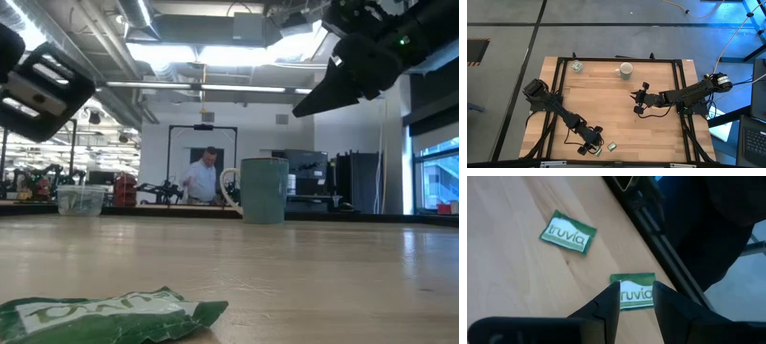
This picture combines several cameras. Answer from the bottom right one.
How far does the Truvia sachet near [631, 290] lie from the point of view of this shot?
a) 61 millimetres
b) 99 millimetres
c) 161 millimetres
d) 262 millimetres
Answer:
c
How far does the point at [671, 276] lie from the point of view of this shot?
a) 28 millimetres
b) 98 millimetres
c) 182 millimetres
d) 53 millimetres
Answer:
c
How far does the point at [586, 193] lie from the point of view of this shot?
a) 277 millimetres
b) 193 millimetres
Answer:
b
